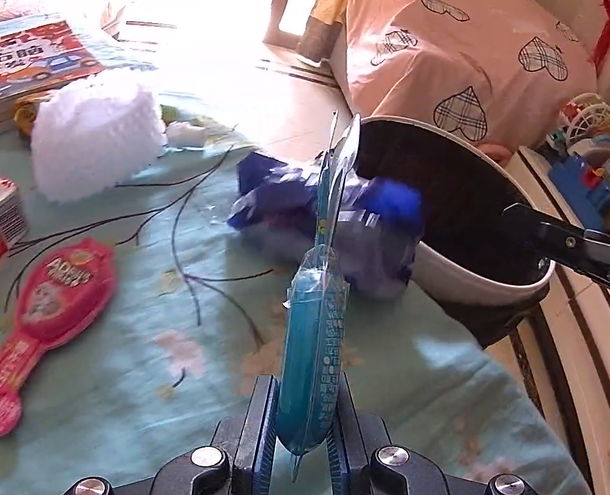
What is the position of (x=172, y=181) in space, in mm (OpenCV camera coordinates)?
(-82, -42, 229)

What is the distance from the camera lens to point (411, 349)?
0.611ft

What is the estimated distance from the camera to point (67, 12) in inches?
16.74

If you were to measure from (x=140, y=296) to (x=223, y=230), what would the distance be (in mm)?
62

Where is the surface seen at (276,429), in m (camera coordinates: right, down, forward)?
(-0.007, 0.044, 0.087)

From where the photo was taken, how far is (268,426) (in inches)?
3.40

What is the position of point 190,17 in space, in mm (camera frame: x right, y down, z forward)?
(-710, -1492, 2079)

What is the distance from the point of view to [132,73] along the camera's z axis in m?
0.190

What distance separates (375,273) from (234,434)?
0.393 ft

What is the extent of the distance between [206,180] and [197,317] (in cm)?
9.9

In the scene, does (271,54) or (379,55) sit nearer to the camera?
(379,55)

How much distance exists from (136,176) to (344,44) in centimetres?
170.4

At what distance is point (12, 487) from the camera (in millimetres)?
92

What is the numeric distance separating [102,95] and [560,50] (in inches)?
57.92

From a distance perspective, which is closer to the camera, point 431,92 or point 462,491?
point 462,491

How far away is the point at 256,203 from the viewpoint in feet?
0.630

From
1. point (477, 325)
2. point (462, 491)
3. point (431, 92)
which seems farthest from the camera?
point (431, 92)

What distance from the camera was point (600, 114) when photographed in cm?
93.9

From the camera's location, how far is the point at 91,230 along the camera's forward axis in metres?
0.188

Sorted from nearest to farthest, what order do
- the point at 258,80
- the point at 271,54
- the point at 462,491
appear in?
the point at 462,491 < the point at 258,80 < the point at 271,54

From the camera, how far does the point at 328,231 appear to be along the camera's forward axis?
10.8 centimetres

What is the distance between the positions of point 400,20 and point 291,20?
38.24 inches

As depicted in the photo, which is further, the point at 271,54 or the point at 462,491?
the point at 271,54
